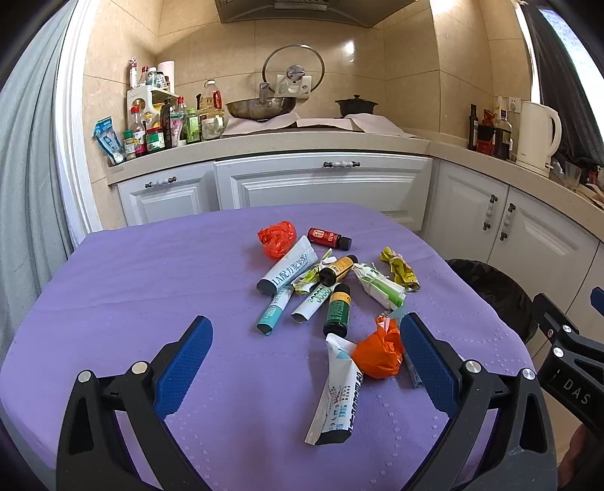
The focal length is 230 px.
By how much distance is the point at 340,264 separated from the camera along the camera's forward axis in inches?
11.33

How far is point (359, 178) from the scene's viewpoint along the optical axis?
737 mm

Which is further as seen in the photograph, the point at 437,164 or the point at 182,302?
the point at 437,164

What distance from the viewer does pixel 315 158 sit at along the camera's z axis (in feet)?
2.207

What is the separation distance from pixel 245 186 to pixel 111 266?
1.515ft

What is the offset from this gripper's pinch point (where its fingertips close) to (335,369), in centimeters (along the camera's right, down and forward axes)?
(2.4, 5.8, 3.7)

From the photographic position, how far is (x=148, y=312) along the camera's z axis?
0.793 ft

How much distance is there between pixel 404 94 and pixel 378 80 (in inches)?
9.06

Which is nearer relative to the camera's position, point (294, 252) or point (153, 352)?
point (153, 352)

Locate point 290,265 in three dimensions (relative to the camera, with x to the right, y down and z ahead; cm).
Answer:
(-1.8, 1.4, 28.7)

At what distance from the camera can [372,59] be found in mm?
979

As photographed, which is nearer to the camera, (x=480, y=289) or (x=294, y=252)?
(x=294, y=252)

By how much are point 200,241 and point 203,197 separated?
37.0cm

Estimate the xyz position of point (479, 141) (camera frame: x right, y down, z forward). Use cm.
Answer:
(86.0, -55.2, 80.0)

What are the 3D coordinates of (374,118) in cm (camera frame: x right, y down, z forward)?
(30.6, -59.6, 86.6)

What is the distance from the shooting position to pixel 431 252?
348 millimetres

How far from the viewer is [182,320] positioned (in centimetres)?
23.5

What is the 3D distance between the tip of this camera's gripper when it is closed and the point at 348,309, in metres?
0.110

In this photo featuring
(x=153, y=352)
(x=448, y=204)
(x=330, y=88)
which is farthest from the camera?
(x=330, y=88)

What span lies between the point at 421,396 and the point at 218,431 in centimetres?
16.9

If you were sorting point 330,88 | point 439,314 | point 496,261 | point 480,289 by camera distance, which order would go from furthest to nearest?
point 330,88 → point 496,261 → point 480,289 → point 439,314

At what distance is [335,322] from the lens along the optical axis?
209 millimetres

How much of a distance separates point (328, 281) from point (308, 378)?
122mm

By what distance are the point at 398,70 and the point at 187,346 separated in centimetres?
147.2

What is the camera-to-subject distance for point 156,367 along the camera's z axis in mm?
66

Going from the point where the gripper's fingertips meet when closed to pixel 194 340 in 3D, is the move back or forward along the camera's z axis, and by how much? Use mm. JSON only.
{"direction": "back", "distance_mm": 41}

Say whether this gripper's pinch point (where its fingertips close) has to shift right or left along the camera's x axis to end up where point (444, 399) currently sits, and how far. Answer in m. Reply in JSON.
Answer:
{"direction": "right", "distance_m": 0.051}
